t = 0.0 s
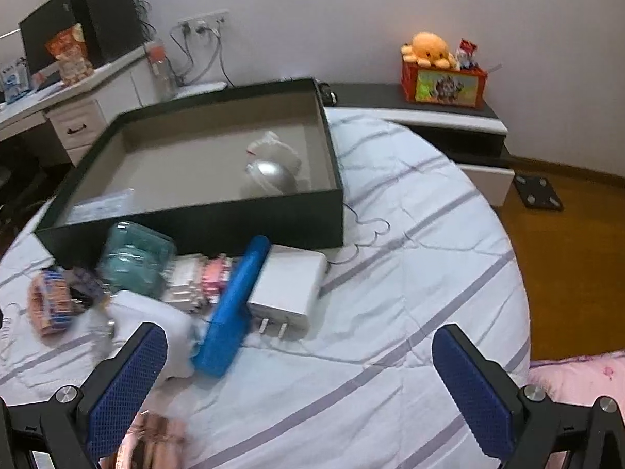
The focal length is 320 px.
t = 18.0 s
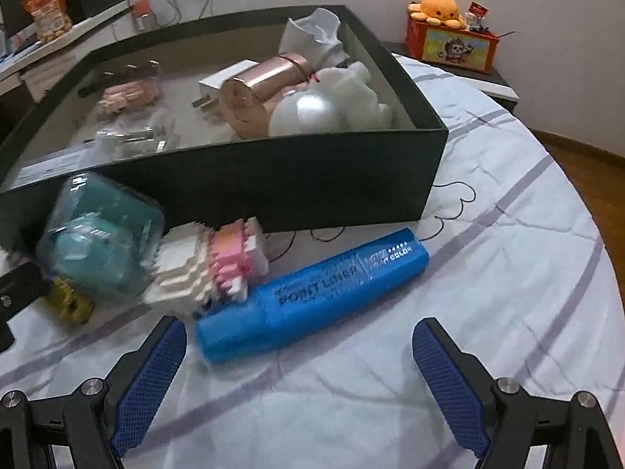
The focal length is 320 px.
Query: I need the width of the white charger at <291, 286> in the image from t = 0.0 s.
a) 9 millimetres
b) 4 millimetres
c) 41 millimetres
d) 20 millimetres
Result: c) 41 millimetres
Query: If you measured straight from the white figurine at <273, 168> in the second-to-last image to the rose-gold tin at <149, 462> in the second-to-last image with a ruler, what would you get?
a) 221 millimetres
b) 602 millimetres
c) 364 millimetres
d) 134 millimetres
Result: a) 221 millimetres
